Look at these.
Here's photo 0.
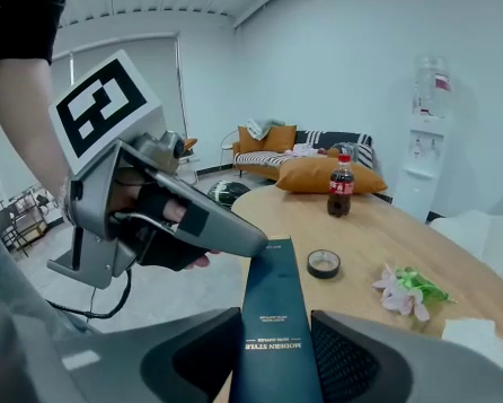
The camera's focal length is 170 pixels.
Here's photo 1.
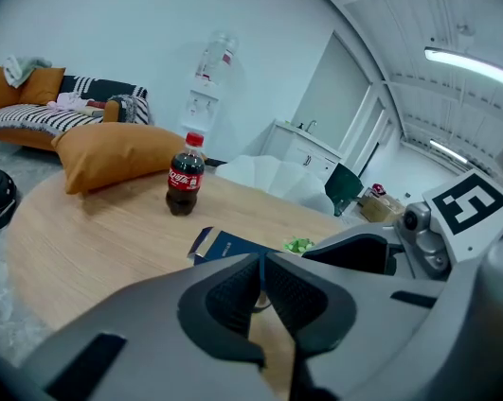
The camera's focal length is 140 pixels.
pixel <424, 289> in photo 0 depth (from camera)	14.0 cm
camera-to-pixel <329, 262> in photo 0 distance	25.2 cm
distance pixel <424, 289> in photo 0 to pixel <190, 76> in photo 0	345.9 cm
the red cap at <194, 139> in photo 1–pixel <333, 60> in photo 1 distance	250.5 cm
